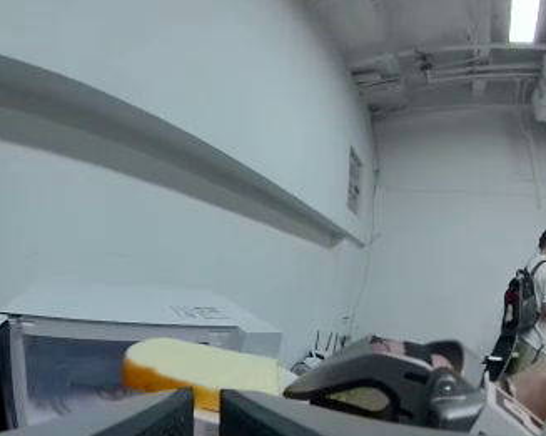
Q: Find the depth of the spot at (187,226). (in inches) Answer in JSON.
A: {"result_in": 40.6}
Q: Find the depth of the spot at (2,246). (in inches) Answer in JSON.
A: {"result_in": 17.5}
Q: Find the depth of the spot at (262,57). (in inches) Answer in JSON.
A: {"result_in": 50.2}
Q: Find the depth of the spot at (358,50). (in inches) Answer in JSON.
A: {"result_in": 94.3}
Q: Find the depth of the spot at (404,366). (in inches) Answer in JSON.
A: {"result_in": 6.2}
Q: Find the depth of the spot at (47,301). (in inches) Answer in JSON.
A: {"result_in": 10.9}
